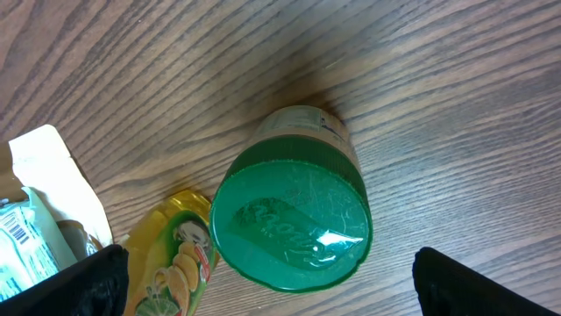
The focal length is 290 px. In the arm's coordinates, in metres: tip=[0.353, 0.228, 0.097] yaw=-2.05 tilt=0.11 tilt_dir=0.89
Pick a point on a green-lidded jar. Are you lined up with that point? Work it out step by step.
Green-lidded jar: pixel (291, 222)
Spot straight below the gripper: (283, 224)
Error right in the image: about 0.003 m
Error up in the image: about 0.001 m
Image right, in the arm's axes = (cos(yaw), sin(yaw)) = (cos(-2.05), sin(-2.05)) = (-0.461, -0.887)
Image up, in the arm's axes = (-sin(yaw), cos(yaw)) = (0.887, -0.461)
Move = error right * image right + error up * image up = 0.003 * (-0.461, -0.887) + 0.001 * (0.887, -0.461) = (0.000, -0.003) m
Target = tip + move = (0.353, 0.228) + (0.000, -0.003) = (0.353, 0.225) m
Distance to move = sqrt(0.000^2 + (-0.003)^2) = 0.003 m
Lined up (within 0.02 m)? 0.003 < 0.02, so yes
